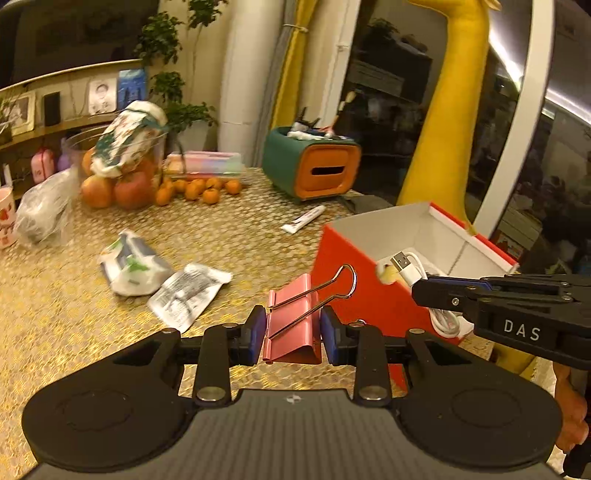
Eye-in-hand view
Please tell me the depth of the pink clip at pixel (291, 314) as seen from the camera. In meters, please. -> 0.14 m
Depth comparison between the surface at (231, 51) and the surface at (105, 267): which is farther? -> The surface at (231, 51)
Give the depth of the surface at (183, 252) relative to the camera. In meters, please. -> 0.41 m
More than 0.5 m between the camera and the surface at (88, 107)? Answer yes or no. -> Yes
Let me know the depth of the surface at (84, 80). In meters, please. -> 1.15 m
